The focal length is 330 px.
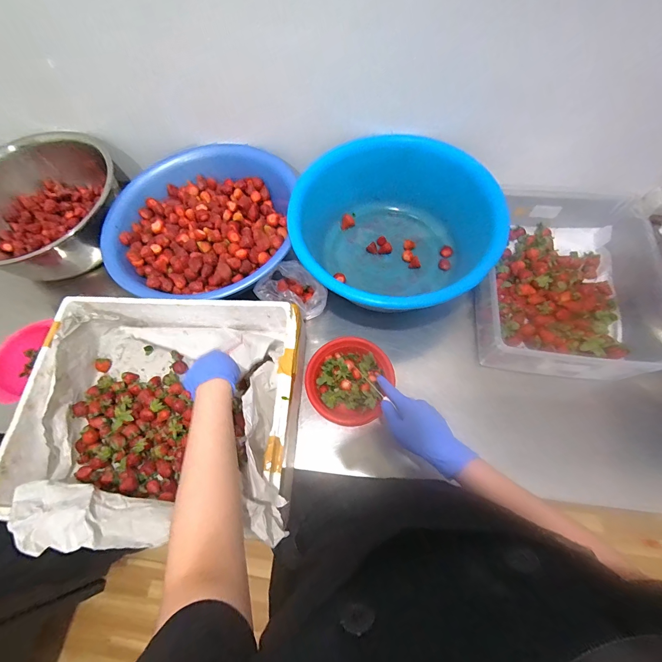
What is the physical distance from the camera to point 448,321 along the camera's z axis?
2.190ft

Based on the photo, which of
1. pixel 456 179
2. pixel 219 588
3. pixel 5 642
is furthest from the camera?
pixel 5 642

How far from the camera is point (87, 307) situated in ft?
1.93

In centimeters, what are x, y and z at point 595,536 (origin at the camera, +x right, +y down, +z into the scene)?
(83.6, 65.1, 104.3)

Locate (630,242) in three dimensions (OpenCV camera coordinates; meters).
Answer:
(0.561, -0.166, 0.619)

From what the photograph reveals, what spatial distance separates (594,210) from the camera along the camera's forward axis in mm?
670

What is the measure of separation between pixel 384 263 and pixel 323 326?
0.630 feet

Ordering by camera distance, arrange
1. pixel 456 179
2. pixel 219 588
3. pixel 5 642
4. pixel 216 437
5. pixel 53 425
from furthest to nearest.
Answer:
pixel 5 642, pixel 456 179, pixel 53 425, pixel 216 437, pixel 219 588

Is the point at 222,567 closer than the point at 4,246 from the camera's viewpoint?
Yes

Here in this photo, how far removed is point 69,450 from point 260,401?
34.7 cm

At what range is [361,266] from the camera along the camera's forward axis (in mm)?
718

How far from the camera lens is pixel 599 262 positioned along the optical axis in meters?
0.66

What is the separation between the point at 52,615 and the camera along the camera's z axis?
40.48 inches

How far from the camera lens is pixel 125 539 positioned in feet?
1.37

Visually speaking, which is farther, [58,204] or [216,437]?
[58,204]

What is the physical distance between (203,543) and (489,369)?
21.42 inches

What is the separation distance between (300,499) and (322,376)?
0.21 meters

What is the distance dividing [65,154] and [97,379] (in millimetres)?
535

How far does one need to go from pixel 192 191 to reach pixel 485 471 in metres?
0.78

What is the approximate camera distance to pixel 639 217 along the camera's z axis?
58.2 cm

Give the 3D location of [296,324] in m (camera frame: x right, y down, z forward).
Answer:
(-0.059, -0.011, 0.566)

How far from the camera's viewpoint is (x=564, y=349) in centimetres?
59.6

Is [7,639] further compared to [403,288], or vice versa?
[7,639]
